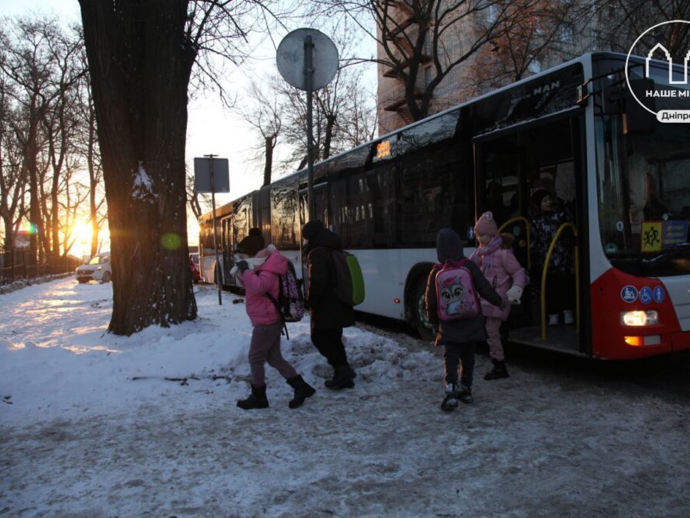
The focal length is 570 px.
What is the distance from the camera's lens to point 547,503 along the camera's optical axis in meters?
3.11

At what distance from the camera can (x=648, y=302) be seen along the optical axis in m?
4.85

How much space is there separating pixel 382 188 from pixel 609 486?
590 centimetres

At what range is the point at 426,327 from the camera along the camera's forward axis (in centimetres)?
775

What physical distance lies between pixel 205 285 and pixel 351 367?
16.6m

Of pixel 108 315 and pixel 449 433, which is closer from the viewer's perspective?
pixel 449 433

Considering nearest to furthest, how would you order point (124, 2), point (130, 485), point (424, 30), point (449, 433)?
point (130, 485), point (449, 433), point (124, 2), point (424, 30)

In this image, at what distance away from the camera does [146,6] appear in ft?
24.6

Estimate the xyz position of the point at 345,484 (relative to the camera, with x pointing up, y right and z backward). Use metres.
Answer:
(-1.35, 0.00, -3.42)

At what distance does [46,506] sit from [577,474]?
3.11 meters

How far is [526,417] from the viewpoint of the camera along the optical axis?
180 inches

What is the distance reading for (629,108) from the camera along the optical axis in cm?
480

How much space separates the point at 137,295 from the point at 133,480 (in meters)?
4.08

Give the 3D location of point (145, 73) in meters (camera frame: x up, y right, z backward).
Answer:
(2.45, -2.64, -7.63)

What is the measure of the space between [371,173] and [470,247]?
267cm

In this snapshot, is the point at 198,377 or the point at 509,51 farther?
the point at 509,51

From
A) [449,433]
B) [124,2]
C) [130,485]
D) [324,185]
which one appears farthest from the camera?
[324,185]

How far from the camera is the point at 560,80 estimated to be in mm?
5403

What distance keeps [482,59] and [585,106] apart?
65.2 feet

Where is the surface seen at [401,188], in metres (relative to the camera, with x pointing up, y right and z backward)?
(1.00, 0.81, -8.14)

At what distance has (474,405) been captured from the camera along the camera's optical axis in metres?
4.93

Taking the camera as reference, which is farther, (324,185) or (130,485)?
(324,185)

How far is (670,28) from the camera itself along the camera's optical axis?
43.3 feet
